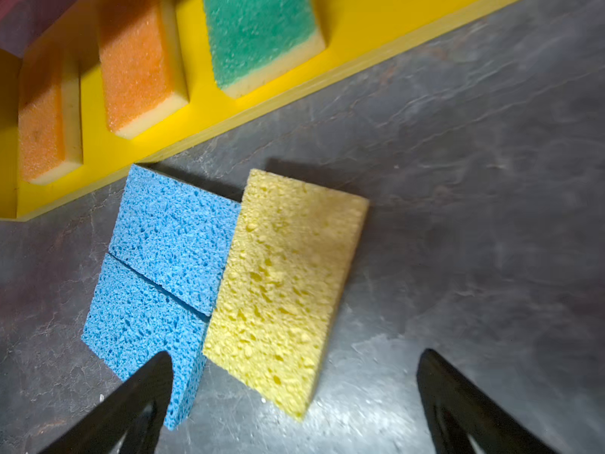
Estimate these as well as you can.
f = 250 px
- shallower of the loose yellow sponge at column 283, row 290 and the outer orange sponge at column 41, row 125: The loose yellow sponge
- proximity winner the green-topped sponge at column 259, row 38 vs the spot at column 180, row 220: The green-topped sponge at column 259, row 38
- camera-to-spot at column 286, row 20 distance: 138 millimeters
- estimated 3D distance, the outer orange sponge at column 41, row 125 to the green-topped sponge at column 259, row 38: 241 millimeters
